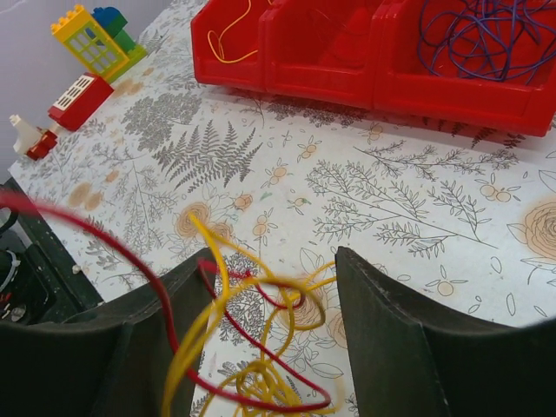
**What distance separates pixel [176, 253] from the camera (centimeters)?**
approximately 32.3 centimeters

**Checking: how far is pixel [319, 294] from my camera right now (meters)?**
approximately 0.245 meters

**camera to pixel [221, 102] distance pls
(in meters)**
approximately 0.422 meters

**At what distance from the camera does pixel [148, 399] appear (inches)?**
approximately 2.9 inches

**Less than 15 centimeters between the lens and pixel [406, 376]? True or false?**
true

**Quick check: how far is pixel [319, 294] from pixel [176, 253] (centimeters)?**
approximately 15.0 centimeters

